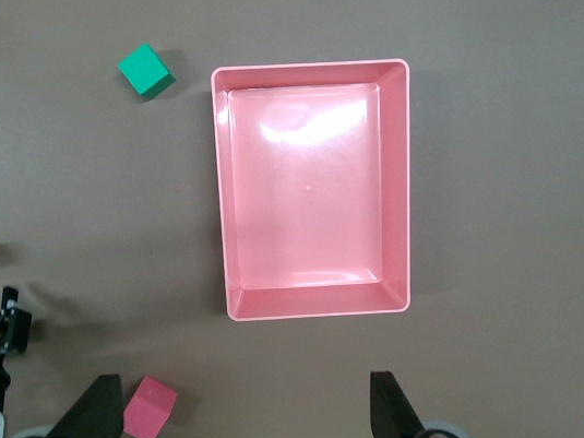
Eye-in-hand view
Looking at the spot at 378,380 and the pink bin at 225,190, what sits nearer the lens is the spot at 378,380.
By my estimate, the spot at 420,155 is 63.2 cm from the camera.
The spot at 102,319 sits 64.5 cm from the camera.
The spot at 492,271 sits 66.6 cm from the camera.
